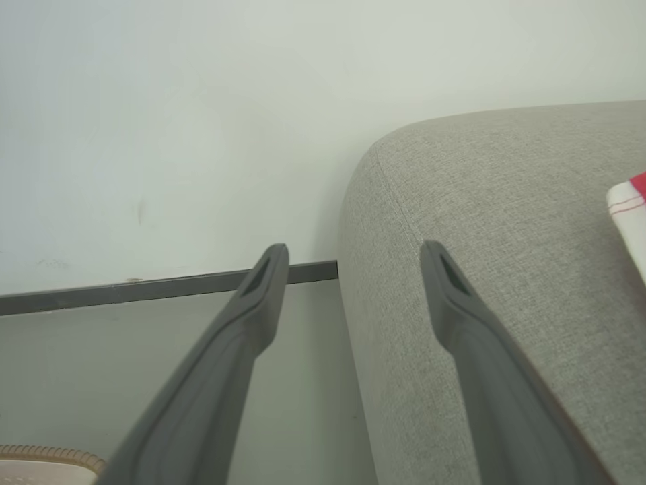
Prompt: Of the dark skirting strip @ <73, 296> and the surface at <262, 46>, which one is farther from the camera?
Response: The dark skirting strip @ <73, 296>.

